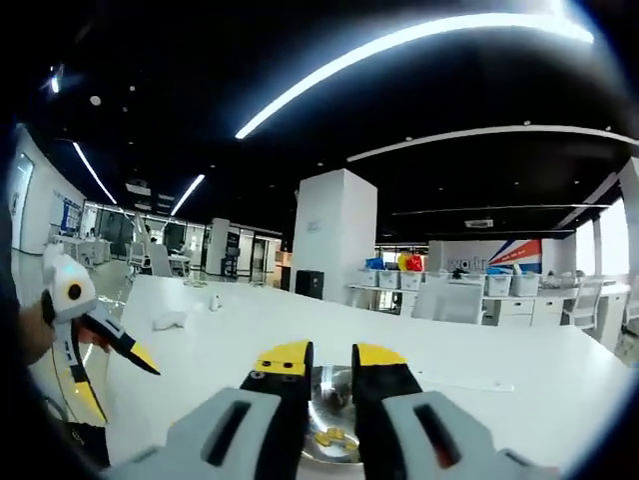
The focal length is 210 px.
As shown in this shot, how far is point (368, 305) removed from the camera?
3.230 m

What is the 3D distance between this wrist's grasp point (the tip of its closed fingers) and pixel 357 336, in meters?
0.638

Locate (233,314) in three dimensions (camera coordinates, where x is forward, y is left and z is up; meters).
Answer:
(0.790, 0.410, -0.311)

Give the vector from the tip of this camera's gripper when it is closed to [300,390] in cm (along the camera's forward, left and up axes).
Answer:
(-6.7, 2.2, 0.2)

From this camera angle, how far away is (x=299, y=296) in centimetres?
149.6

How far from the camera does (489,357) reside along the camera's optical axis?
0.405 m

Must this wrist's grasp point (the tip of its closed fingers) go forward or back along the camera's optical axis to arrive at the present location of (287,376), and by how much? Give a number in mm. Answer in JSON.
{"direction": "back", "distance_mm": 60}

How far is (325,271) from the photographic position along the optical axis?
3076mm

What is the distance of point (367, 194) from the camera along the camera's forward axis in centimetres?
367.5

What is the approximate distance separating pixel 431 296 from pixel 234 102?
2856 millimetres

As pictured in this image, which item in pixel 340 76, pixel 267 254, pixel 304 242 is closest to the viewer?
pixel 340 76

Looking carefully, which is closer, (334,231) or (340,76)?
(340,76)

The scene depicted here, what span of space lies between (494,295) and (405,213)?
385.0 cm

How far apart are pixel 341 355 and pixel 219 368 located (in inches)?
12.82

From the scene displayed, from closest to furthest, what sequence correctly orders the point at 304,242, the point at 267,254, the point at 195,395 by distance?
the point at 195,395 → the point at 304,242 → the point at 267,254

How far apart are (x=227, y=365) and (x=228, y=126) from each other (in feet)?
9.988

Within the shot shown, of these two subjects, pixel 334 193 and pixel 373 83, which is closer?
pixel 373 83

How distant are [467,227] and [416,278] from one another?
4728 mm

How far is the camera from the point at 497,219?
4.728 metres

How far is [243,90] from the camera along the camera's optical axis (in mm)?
1799

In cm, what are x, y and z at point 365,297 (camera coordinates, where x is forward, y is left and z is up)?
(319.9, -57.3, -88.4)

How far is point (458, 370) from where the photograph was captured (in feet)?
1.241

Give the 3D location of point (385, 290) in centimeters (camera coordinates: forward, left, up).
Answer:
(248.8, -69.6, -60.7)

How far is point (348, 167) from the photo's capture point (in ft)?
11.338

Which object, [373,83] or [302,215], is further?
[302,215]

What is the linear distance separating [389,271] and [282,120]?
7.869ft

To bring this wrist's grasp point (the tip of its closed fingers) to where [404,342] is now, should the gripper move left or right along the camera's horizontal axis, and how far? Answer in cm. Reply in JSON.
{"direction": "right", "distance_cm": 24.6}
